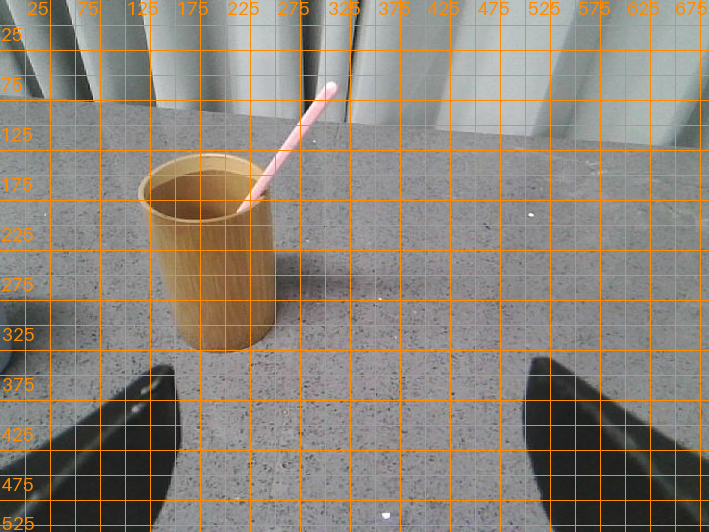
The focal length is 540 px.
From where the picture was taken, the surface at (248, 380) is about 399 mm away.
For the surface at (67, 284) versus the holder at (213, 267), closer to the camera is the holder at (213, 267).
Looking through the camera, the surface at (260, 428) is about 371 mm away.
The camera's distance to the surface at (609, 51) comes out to 657 mm.
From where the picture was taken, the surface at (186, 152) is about 624 mm away.
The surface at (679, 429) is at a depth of 387 mm.
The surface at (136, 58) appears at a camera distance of 698 mm.
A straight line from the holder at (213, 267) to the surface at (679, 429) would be 342 mm long.
